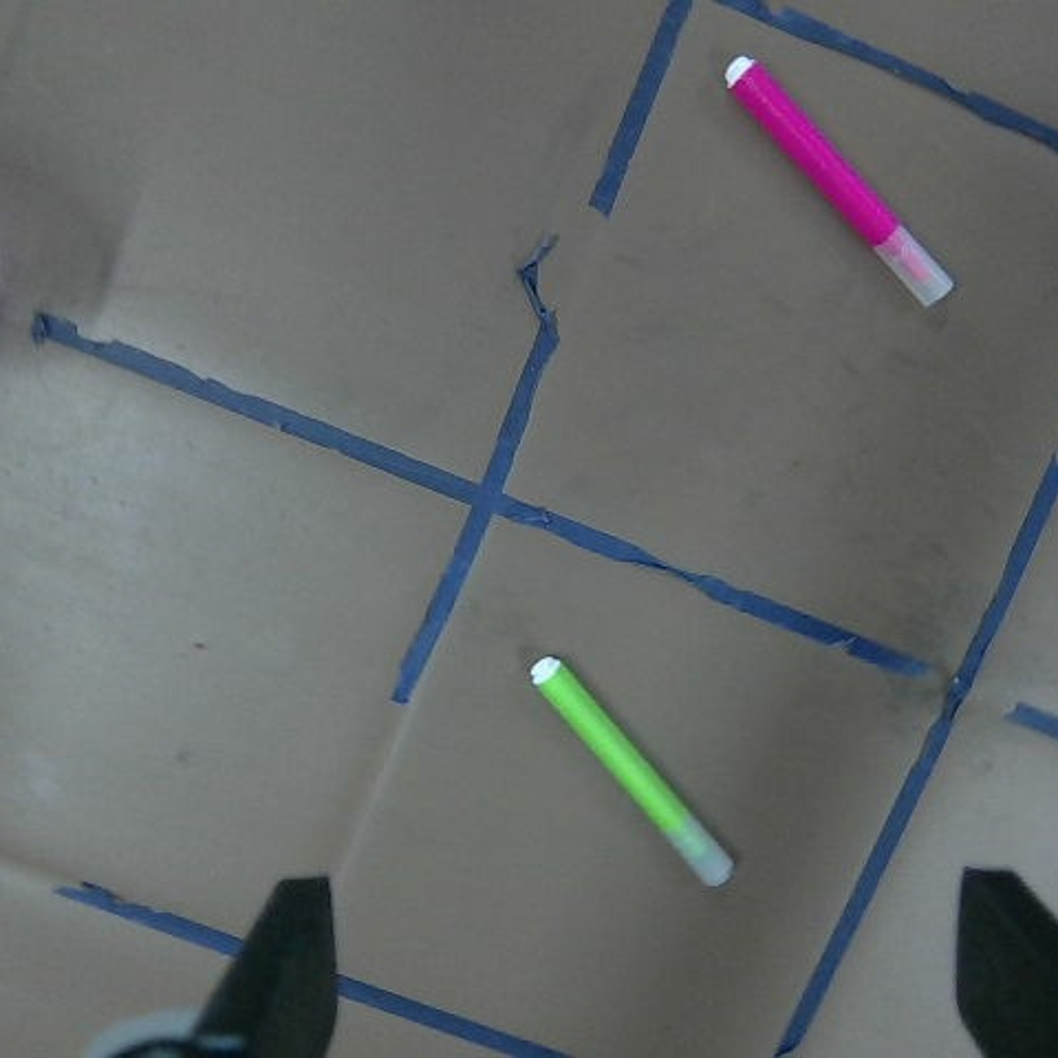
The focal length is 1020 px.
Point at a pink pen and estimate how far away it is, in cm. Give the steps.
Position in the image: (752, 87)
Endpoints: (732, 62), (942, 297)
Apparent size = √((942 − 732)² + (297 − 62)²) = 315 px
True size ≈ 13.5 cm
Depth = focal length × true size / apparent size = 1020 × 13.5 / 315 = 43.7 cm
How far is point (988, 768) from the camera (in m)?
0.482
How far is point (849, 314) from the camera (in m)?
0.455
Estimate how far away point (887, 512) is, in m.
0.466
